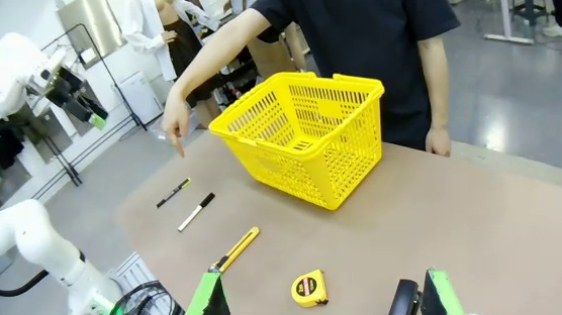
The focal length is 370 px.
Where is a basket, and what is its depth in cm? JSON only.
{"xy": [303, 132], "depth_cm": 99.7}
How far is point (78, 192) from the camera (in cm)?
325.7
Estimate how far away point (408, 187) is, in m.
0.746
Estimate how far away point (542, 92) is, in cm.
232.4
